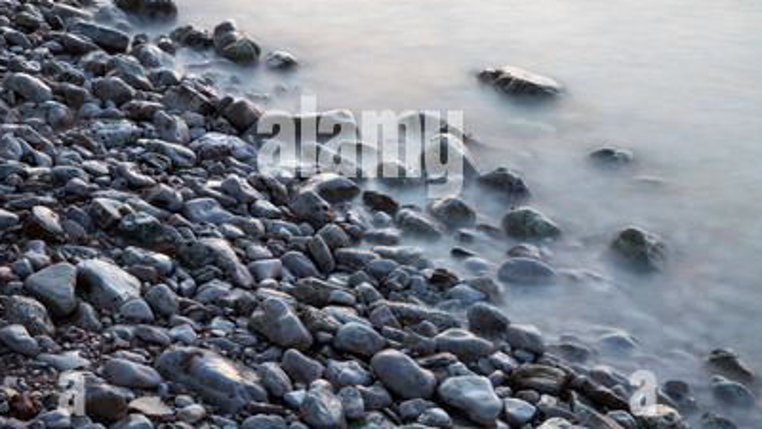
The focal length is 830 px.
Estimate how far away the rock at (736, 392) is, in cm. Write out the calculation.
Edges: (711, 387), (755, 400)
True size ≈ 17.0 cm
Apparent size = √((755 − 711)² + (400 − 387)²) = 46 px
Distance from the camera = focal length × true size ÷ apparent size = 830 × 17.0 ÷ 46 = 306.7 cm
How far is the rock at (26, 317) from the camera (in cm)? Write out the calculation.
Edges: (4, 304), (55, 330)
True size ≈ 17.6 cm
Apparent size = √((55 − 4)² + (330 − 304)²) = 57 px
Distance from the camera = focal length × true size ÷ apparent size = 830 × 17.6 ÷ 57 = 256.3 cm
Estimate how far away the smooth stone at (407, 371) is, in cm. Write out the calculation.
Edges: (374, 355), (431, 396)
True size ≈ 23.0 cm
Apparent size = √((431 − 374)² + (396 − 355)²) = 70 px
Distance from the camera = focal length × true size ÷ apparent size = 830 × 23.0 ÷ 70 = 272.7 cm
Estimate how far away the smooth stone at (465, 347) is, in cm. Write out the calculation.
Edges: (438, 334), (488, 356)
True size ≈ 19.9 cm
Apparent size = √((488 − 438)² + (356 − 334)²) = 55 px
Distance from the camera = focal length × true size ÷ apparent size = 830 × 19.9 ÷ 55 = 300.3 cm
